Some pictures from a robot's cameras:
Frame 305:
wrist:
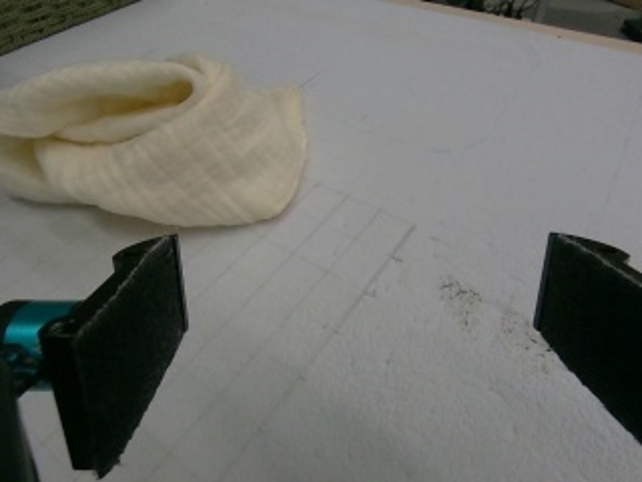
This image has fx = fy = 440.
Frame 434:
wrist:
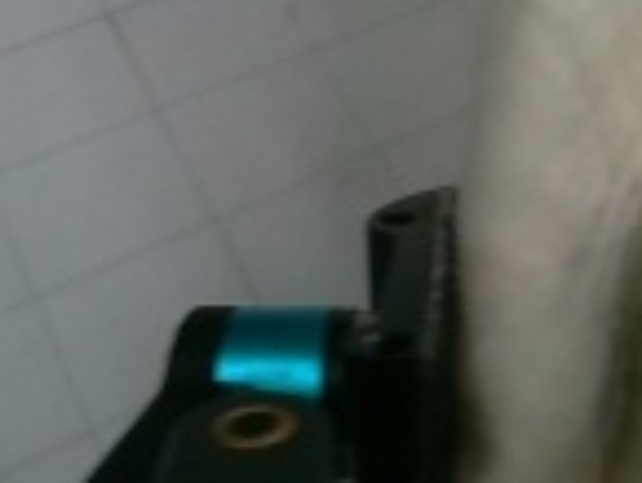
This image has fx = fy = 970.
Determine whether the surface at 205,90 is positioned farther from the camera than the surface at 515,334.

yep

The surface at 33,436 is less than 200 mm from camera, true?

yep

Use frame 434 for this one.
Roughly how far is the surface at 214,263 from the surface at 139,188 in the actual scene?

16 mm

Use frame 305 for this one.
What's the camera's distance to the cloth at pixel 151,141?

197 mm

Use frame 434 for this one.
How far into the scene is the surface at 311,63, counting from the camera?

144 mm

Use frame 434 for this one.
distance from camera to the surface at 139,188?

135 mm

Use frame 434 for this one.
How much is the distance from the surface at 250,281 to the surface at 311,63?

36 mm

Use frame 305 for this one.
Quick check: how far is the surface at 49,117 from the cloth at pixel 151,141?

59 mm

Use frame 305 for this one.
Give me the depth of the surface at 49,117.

210 mm

